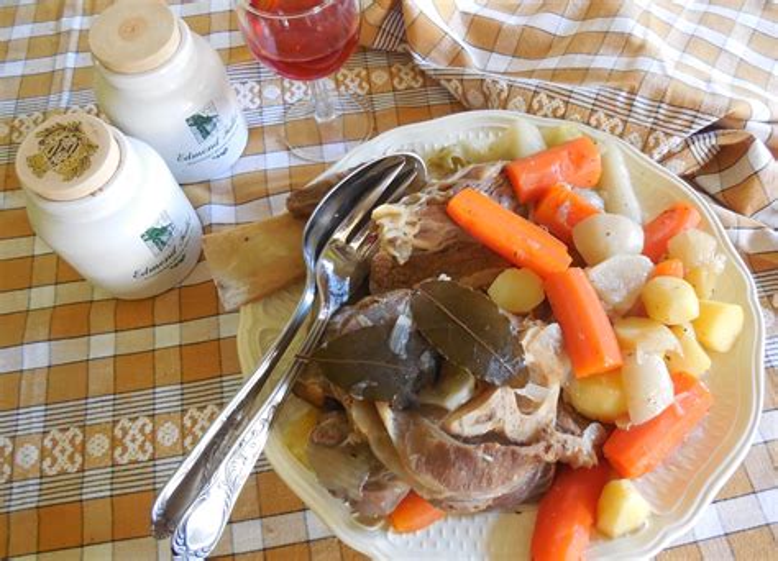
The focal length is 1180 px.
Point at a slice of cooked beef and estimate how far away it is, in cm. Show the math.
Position in the image: (462, 465)
Opposite edges: (389, 437), (544, 489)
Span in the image = sqrt((544 - 389)^2 + (489 - 437)^2) = 163 px
Actual span ≈ 7.4 cm
Depth = focal length * actual span / span in the image = 1180 * 7.4 / 163 = 53.6 cm
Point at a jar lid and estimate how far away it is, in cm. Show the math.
Position in the image: (68, 156)
Opposite edges: (17, 173), (117, 143)
Span in the image = sqrt((117 - 17)^2 + (173 - 143)^2) = 104 px
Actual span ≈ 5.2 cm
Depth = focal length * actual span / span in the image = 1180 * 5.2 / 104 = 59.0 cm
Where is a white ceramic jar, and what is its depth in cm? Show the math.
Position in the image: (107, 205)
Opposite edges: (33, 130), (181, 279)
Span in the image = sqrt((181 - 33)^2 + (279 - 130)^2) = 210 px
Actual span ≈ 10.8 cm
Depth = focal length * actual span / span in the image = 1180 * 10.8 / 210 = 60.7 cm
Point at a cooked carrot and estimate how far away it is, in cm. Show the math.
Position in the image: (507, 233)
Opposite edges: (450, 200), (568, 266)
Span in the image = sqrt((568 - 450)^2 + (266 - 200)^2) = 135 px
Actual span ≈ 6.8 cm
Depth = focal length * actual span / span in the image = 1180 * 6.8 / 135 = 59.4 cm
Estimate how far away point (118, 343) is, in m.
0.667
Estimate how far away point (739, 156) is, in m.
0.678
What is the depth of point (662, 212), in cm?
63.0
